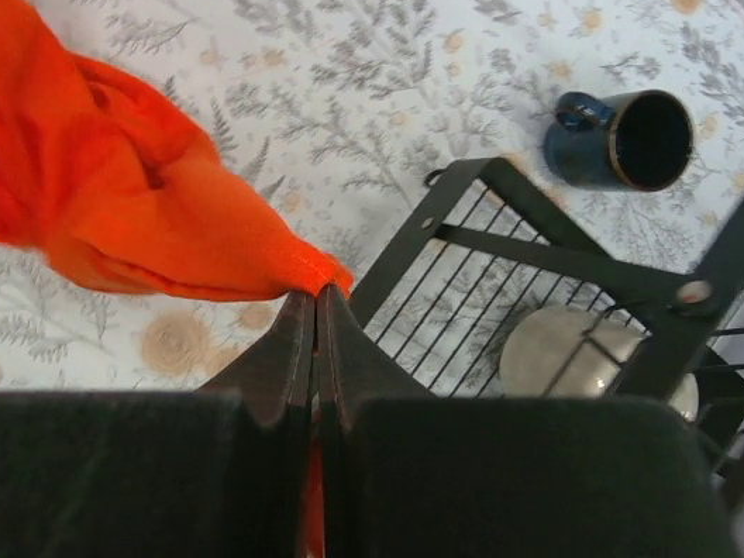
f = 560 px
- Please tell me the depth of the dark mug as seen from the camera. (in inches) Number only.
= 15.4
- Check whether the dark mug measures more than 5 inches from side to side. Answer yes or no.
= No
